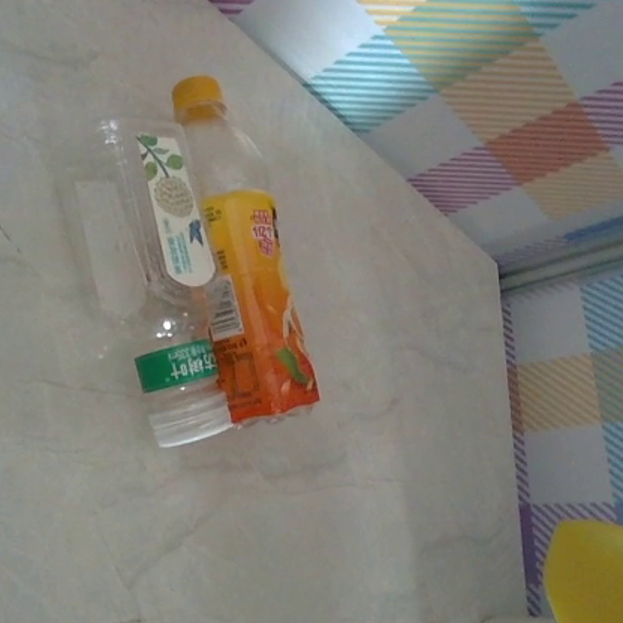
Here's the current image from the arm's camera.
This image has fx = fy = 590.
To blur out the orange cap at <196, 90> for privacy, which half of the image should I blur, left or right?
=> Left.
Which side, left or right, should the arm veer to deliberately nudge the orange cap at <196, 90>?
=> Left.
